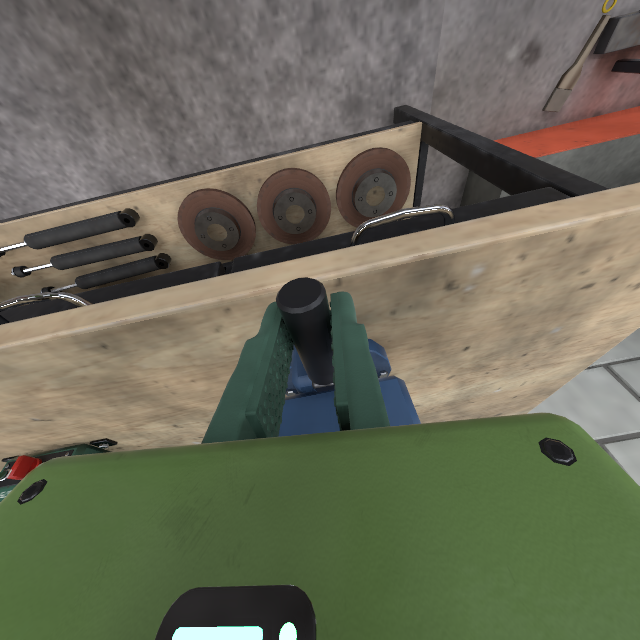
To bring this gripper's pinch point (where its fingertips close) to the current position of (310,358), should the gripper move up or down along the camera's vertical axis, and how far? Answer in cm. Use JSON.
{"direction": "down", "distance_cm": 3.1}

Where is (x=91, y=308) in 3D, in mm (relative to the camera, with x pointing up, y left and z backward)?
(12, 231, -246)

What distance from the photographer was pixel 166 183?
0.707m

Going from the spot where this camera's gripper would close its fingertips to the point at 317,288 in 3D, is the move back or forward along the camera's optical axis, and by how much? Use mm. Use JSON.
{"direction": "back", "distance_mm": 43}

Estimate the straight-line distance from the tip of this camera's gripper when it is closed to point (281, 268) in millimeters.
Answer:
103

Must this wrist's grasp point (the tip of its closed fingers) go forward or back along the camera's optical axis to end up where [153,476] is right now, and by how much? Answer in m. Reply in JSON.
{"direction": "back", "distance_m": 0.100}

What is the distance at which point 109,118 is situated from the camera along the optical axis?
761 mm

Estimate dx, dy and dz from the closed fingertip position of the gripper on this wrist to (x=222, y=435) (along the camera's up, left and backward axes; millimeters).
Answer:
(-42, 22, 81)

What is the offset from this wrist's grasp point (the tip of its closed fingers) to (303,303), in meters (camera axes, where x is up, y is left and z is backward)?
(-0.005, 0.003, 0.047)

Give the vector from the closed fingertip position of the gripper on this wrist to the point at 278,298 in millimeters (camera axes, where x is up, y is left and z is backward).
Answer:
(-2, 13, 43)

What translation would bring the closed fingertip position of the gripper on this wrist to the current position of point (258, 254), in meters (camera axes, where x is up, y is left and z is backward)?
(0.087, 0.088, -0.218)

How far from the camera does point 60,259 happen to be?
2.562 ft

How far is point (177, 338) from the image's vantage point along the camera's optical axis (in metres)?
0.253

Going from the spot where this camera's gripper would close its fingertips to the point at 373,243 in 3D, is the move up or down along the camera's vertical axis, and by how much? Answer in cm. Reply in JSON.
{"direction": "up", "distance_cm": 6.3}

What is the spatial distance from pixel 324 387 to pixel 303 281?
0.240ft

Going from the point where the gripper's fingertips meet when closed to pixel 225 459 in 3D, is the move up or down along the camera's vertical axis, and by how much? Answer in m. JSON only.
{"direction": "down", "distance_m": 0.038}

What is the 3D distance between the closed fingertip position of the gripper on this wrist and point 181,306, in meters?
0.146

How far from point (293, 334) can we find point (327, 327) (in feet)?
0.052

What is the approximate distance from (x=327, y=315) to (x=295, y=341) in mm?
21

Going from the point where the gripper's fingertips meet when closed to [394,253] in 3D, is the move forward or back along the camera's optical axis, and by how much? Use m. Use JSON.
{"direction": "forward", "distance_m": 0.075}
